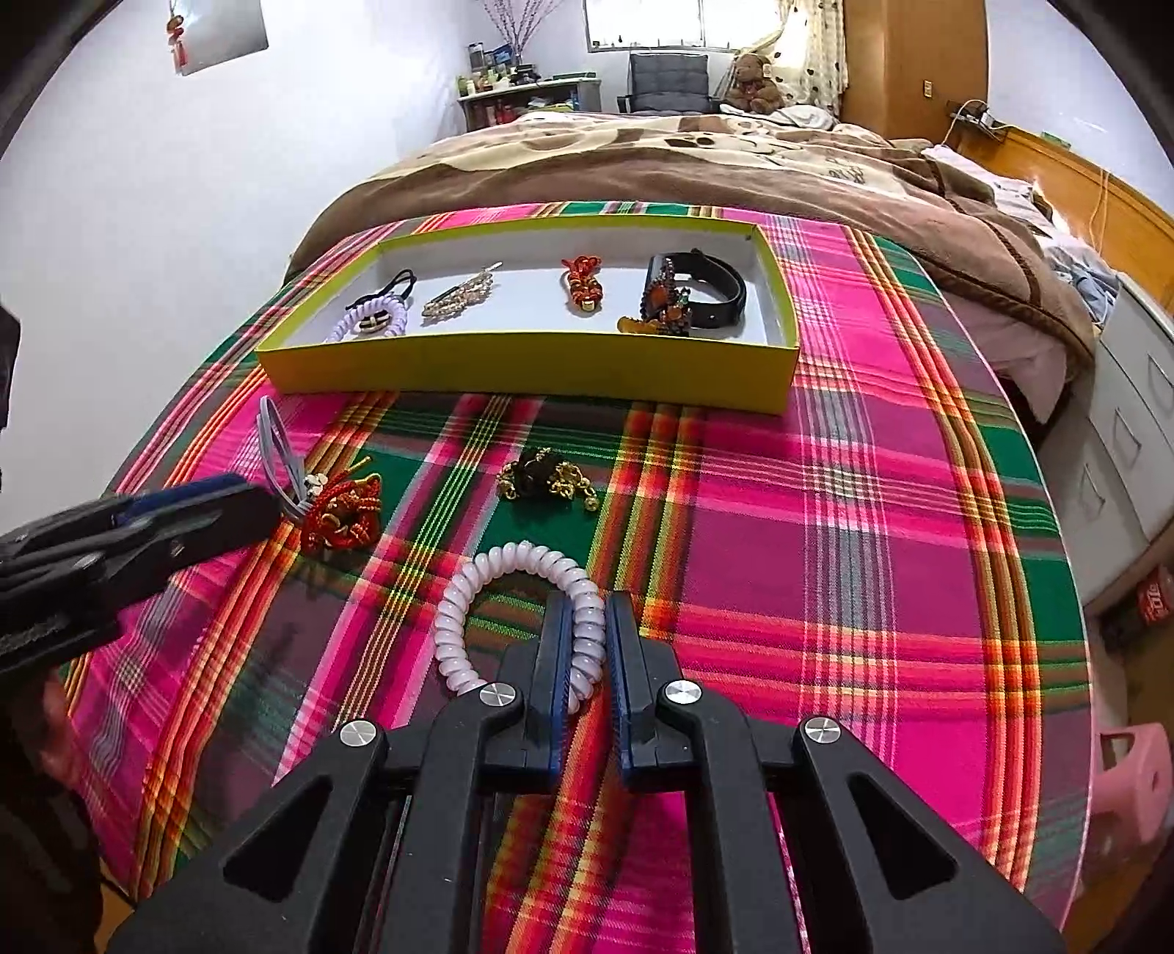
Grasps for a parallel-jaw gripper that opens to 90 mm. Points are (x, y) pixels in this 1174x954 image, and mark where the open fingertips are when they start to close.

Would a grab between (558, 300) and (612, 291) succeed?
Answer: Yes

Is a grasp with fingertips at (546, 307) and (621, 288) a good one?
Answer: Yes

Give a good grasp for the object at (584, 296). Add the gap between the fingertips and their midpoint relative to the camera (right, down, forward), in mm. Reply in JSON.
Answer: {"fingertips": [[553, 304], [619, 292]], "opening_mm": 38, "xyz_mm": [2, -108, 236]}

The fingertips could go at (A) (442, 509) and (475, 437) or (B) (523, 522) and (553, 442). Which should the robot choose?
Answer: B

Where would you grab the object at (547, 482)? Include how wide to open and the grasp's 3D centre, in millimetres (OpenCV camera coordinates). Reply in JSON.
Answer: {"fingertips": [[529, 521], [555, 443]], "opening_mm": 35, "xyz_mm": [-14, -4, 159]}

